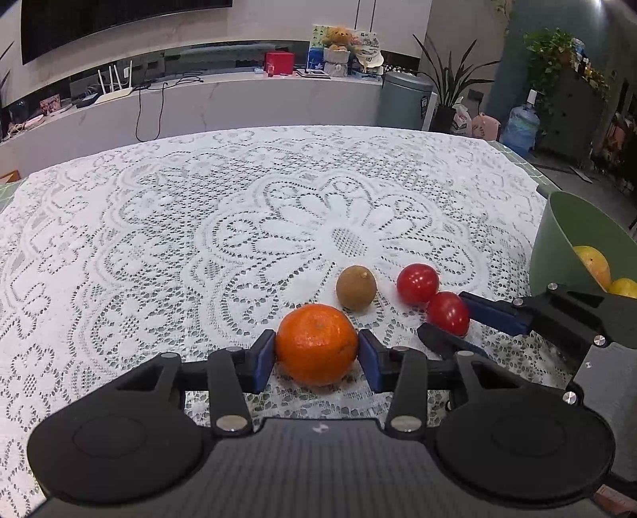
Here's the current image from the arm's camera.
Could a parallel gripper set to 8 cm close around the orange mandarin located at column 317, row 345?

Yep.

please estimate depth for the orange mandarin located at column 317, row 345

Estimated at 13.0 cm.

